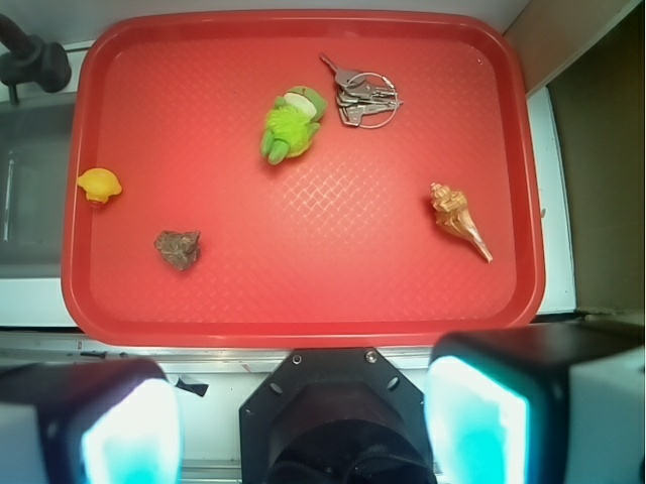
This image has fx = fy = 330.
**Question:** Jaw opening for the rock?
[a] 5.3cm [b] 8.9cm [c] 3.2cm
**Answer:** c

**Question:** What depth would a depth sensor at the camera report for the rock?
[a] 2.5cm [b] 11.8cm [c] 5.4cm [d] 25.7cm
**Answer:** d

